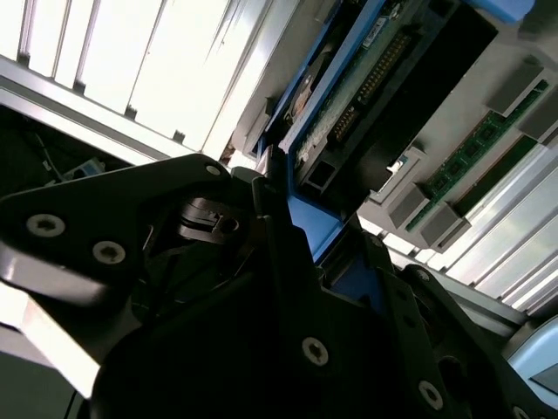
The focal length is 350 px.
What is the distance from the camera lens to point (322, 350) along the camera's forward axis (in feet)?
0.215

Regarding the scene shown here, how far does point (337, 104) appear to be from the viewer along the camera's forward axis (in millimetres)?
125

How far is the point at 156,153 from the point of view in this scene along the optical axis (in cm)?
28.2

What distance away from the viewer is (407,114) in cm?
10.7

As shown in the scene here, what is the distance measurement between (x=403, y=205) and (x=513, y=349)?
0.226 m

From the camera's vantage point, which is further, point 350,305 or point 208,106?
point 208,106

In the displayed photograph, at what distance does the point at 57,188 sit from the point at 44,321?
0.028 m

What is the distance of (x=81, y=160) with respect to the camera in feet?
3.819

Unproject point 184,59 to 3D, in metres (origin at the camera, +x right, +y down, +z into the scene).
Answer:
(-0.067, -0.106, 0.245)

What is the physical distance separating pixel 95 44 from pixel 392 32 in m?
0.220

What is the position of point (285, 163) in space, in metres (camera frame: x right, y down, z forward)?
(0.003, -0.018, 0.142)

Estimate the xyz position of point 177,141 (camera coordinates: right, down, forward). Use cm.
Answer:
(-8.1, -5.3, 27.7)

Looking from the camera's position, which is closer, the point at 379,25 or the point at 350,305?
the point at 350,305

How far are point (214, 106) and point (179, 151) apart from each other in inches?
1.93

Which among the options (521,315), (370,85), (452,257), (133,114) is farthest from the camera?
(521,315)

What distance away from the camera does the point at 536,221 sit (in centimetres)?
31.2

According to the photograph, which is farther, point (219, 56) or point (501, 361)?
point (219, 56)

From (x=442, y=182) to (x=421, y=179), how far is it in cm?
2.0

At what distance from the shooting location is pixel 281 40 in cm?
23.7

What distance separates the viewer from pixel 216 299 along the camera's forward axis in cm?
7.5

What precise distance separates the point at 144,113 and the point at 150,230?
0.204m

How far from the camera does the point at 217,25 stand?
234mm

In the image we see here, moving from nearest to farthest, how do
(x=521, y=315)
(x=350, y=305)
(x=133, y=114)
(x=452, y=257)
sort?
1. (x=350, y=305)
2. (x=133, y=114)
3. (x=452, y=257)
4. (x=521, y=315)
